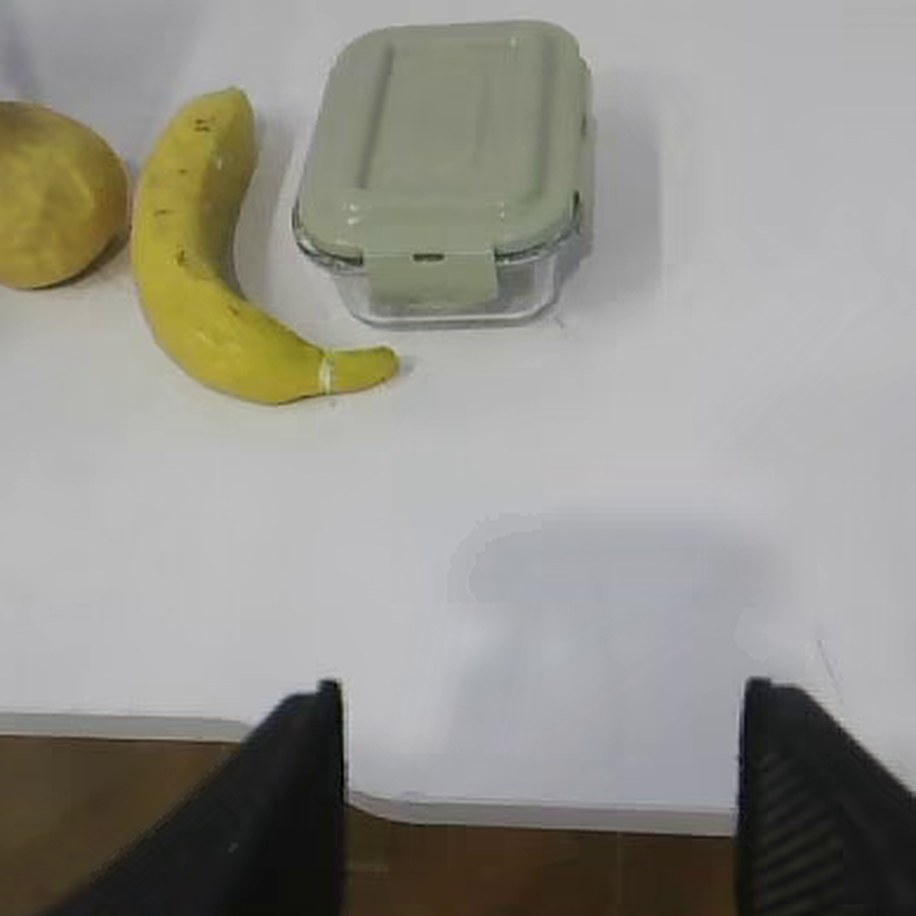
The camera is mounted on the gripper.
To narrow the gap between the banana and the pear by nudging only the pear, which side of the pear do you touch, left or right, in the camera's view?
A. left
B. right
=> A.
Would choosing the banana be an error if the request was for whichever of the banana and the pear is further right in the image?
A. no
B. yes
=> A.
